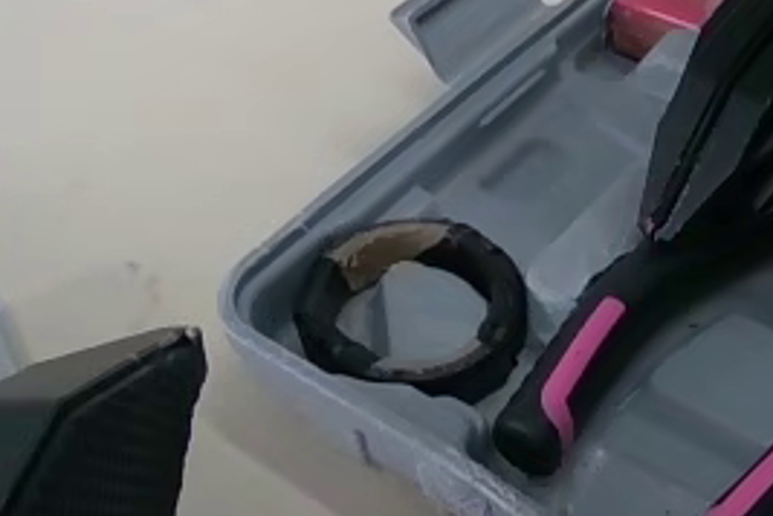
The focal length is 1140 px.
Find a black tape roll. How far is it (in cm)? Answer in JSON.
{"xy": [455, 250], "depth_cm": 22.9}
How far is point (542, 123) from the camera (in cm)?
26.2
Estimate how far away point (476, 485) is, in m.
0.182
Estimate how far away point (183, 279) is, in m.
0.240
